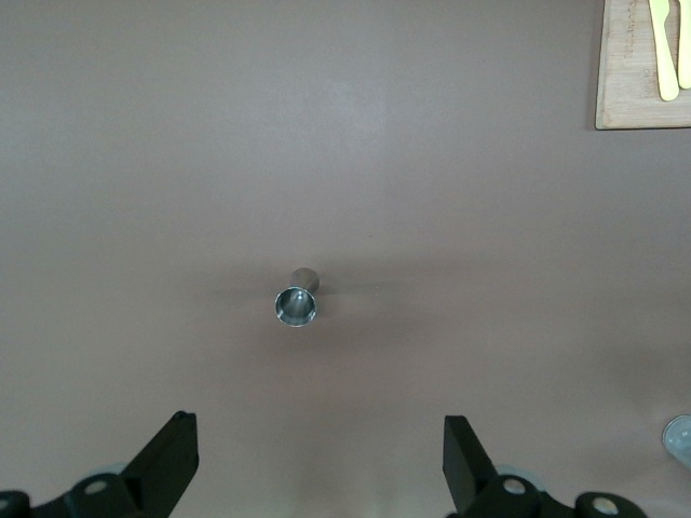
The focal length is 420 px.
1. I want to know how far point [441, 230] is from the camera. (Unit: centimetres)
58 cm
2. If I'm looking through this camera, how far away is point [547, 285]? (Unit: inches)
24 in
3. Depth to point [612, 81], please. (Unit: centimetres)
53 cm
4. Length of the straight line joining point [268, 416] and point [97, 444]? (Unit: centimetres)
27 cm
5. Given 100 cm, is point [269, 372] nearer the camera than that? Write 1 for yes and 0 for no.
1
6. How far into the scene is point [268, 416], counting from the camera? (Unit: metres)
0.64 m
